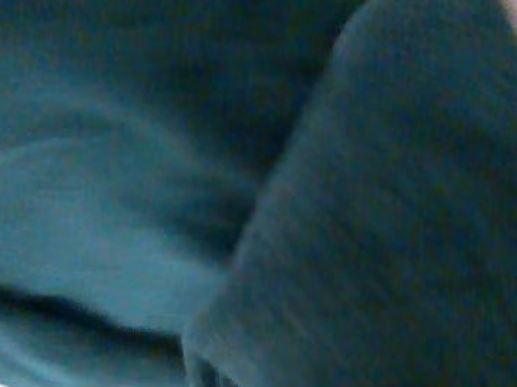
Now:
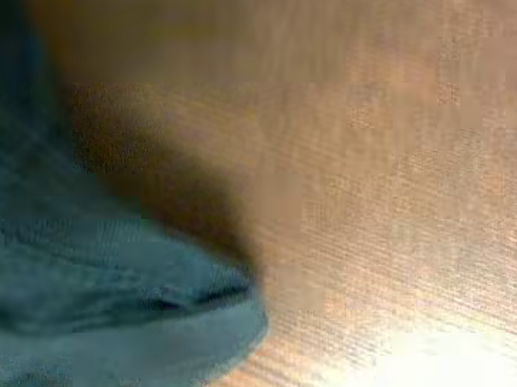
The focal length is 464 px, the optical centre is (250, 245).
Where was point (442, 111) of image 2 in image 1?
out of view
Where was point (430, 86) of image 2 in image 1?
out of view
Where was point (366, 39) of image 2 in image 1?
out of view
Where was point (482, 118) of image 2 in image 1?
out of view
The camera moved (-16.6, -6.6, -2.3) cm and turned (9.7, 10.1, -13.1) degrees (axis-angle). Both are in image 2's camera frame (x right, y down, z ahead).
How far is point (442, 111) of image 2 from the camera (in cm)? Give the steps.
Match in image 1: out of view, so can't triangulate
Depth ≈ 16.5 cm
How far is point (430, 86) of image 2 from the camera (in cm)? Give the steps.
Match in image 1: out of view, so can't triangulate
Depth ≈ 16.4 cm
